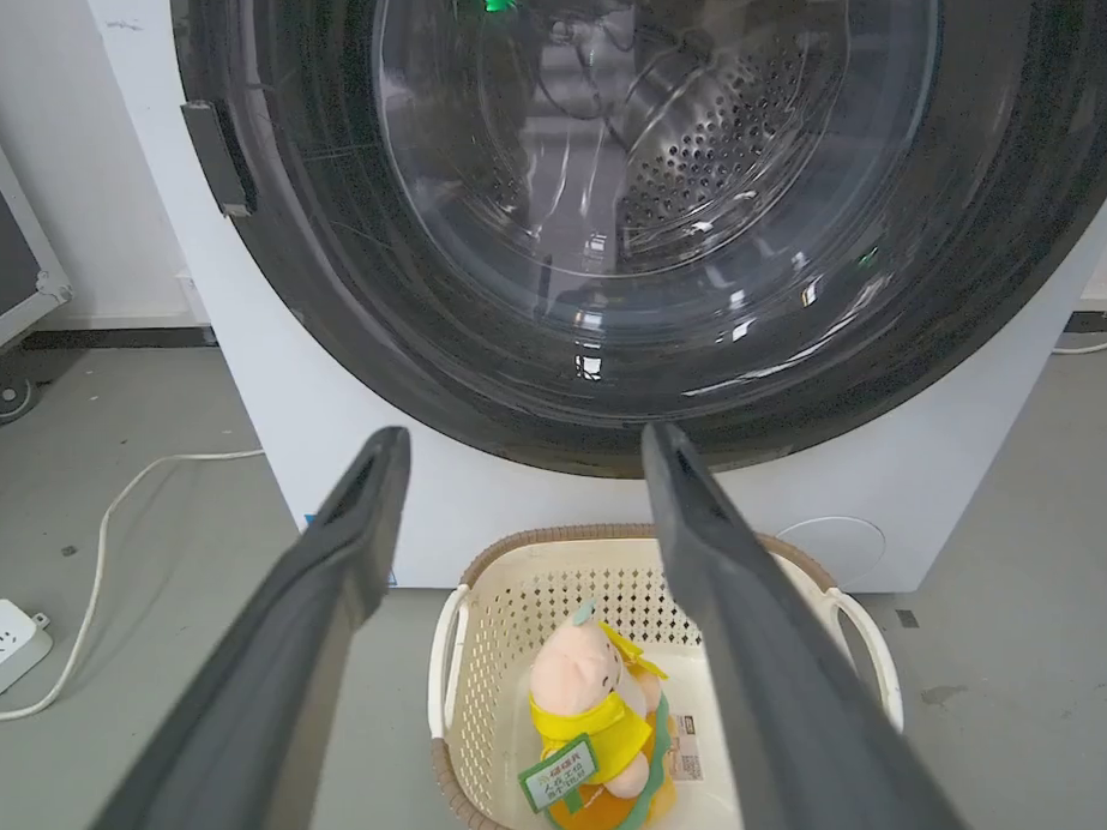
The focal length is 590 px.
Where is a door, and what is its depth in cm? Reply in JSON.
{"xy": [355, 290], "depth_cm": 36.3}
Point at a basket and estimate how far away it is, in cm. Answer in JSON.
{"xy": [524, 542], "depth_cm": 49.3}
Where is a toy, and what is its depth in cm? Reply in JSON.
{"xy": [584, 698], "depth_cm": 39.4}
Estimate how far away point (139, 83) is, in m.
0.326
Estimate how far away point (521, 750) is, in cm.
45.9
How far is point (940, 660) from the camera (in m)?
0.548
